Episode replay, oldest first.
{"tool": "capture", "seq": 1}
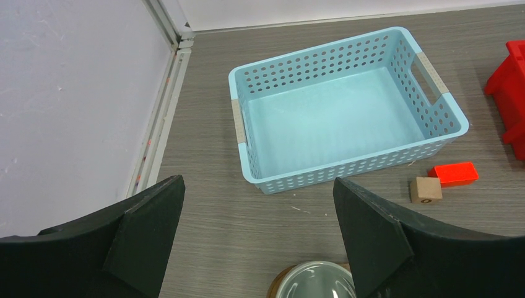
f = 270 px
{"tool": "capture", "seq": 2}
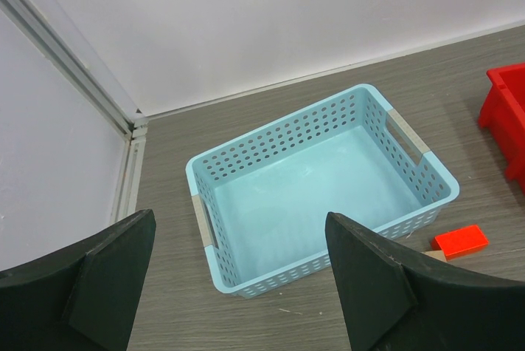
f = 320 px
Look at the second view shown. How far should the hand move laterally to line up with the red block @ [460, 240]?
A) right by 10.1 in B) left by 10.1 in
A) right by 10.1 in
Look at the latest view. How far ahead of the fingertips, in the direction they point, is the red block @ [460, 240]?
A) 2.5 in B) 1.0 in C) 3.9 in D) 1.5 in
C) 3.9 in
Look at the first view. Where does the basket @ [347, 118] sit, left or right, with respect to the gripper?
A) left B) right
B) right
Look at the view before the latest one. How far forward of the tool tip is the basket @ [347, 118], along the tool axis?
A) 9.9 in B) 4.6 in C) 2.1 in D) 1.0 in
A) 9.9 in
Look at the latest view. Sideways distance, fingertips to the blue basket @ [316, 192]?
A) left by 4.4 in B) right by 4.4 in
B) right by 4.4 in
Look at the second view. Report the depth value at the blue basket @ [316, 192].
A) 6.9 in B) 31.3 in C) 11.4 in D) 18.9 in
D) 18.9 in
